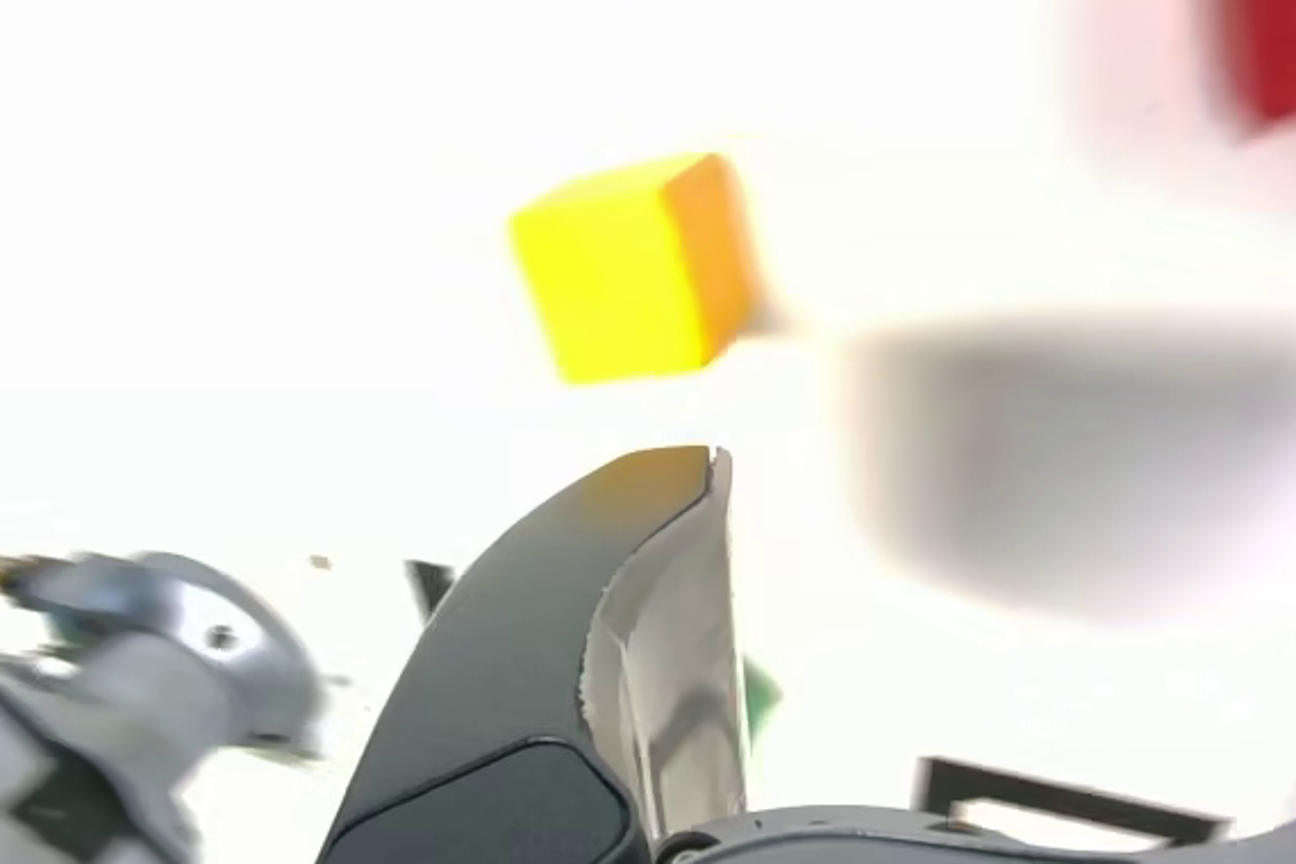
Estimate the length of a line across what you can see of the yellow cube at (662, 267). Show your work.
Real size ≈ 5.2 cm
Edges: (535, 296), (744, 250)
Size in the image = √((744 - 535)² + (296 - 250)²) = 214 px
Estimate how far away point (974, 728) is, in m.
0.286
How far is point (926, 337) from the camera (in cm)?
21.9
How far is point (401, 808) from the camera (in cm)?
7.1
